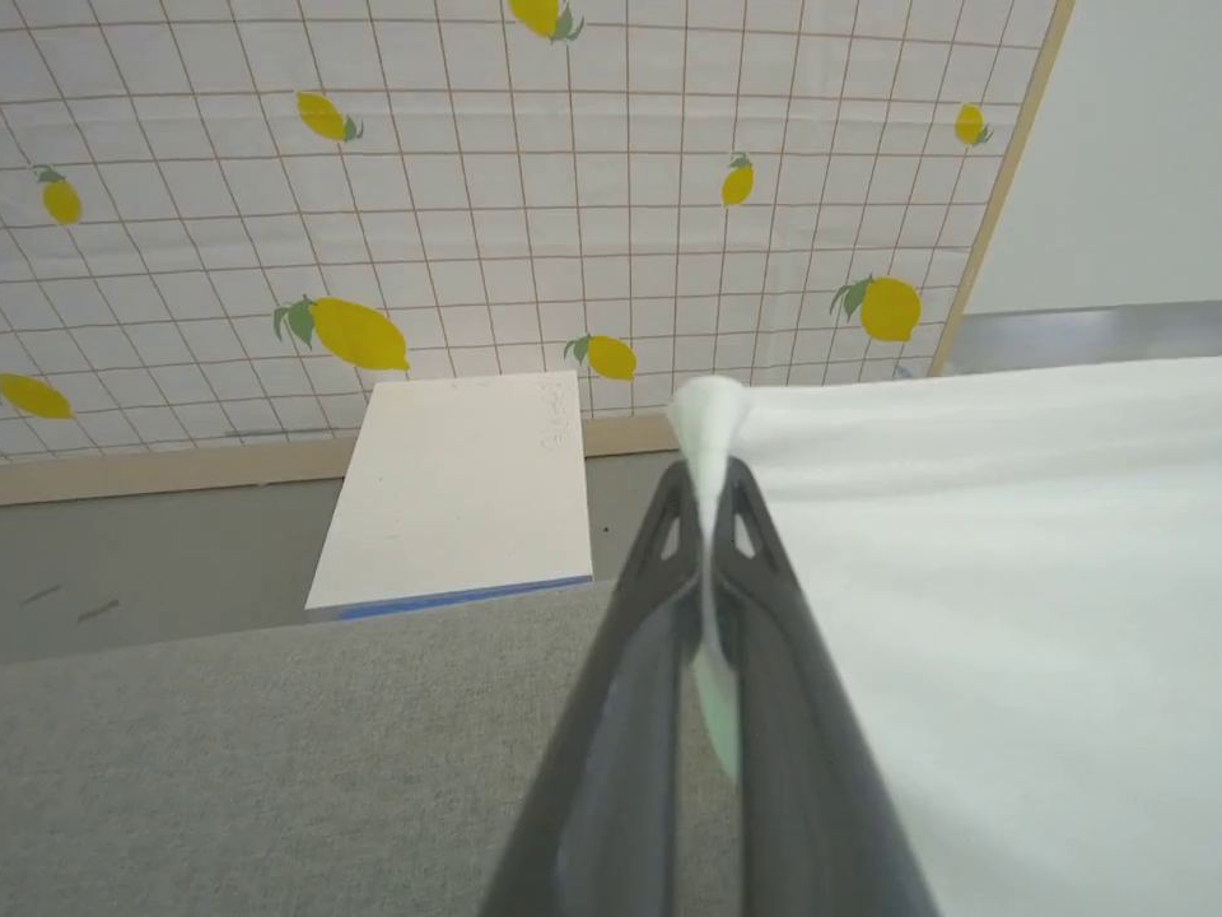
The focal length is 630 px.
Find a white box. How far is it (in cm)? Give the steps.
Position in the image: (460, 489)
Opposite edges: (338, 502), (585, 484)
Span in the image = √((585 − 338)² + (502 − 484)²) = 248 px
True span ≈ 22.8 cm
Distance from the camera = focal length × true span ÷ span in the image = 630 × 22.8 ÷ 248 = 57.9 cm
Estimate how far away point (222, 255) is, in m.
0.574
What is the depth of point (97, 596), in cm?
65.3
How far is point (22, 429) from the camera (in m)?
0.652
